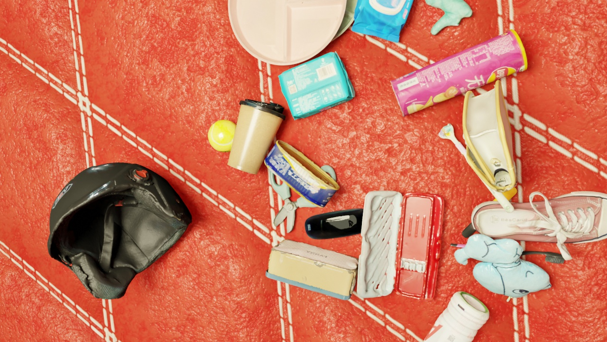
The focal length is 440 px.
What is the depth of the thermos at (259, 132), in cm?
83.8
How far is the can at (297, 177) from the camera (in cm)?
81.6
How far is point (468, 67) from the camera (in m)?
0.710
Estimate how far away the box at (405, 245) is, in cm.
80.1
